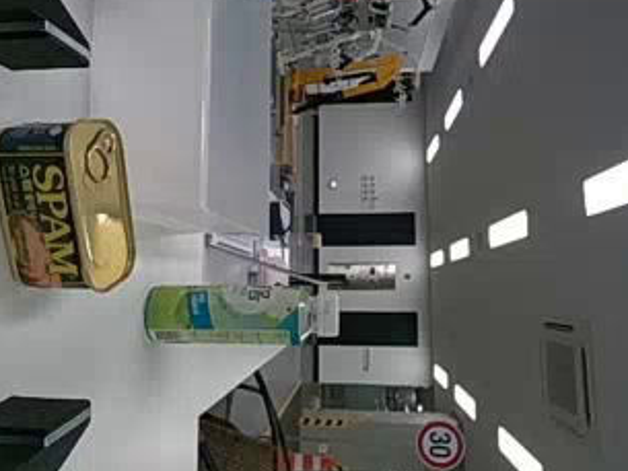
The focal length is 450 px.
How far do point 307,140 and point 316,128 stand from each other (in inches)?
11.04

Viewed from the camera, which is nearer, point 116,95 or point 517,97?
point 116,95

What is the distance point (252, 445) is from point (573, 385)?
10.149 feet

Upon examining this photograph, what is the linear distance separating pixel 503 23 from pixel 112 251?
5.601m

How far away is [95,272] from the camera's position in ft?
0.838

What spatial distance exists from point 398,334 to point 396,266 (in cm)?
122.7

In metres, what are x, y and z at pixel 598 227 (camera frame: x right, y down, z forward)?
(2.014, -0.059, 3.179)

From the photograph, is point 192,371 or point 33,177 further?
point 192,371

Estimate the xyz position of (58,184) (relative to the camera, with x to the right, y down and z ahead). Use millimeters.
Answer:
(-137, -28, 236)

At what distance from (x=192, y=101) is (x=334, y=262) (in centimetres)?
782.5

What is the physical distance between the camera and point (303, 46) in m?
4.536

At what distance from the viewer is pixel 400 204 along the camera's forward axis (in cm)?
796.8

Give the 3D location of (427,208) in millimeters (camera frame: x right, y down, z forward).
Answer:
(2005, -477, 7968)

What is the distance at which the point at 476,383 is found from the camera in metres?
5.888

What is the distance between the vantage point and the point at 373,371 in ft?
26.745

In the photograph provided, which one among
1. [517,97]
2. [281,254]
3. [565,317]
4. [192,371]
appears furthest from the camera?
[517,97]

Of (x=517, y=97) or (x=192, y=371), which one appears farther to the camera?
(x=517, y=97)

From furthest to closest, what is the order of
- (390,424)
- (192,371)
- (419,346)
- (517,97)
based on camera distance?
(419,346) > (390,424) > (517,97) > (192,371)

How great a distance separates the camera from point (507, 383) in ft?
15.904

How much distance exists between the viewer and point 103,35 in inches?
13.29

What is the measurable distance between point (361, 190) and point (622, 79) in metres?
5.249

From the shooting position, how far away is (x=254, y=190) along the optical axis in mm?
579

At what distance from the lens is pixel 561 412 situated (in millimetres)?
3716
